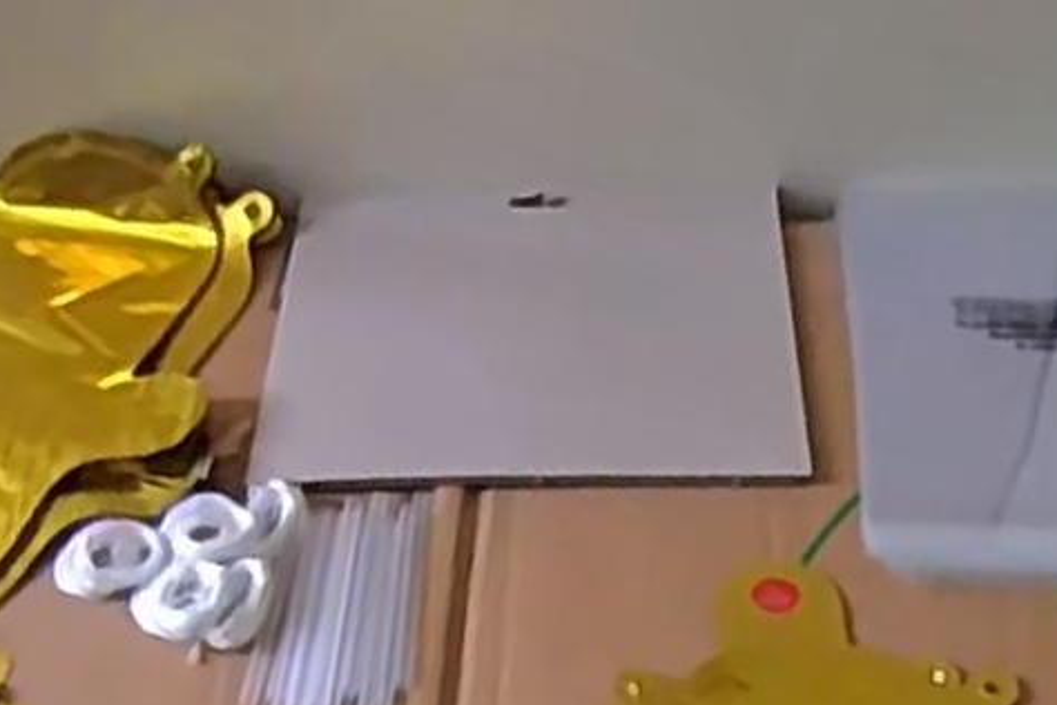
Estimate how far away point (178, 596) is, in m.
0.513
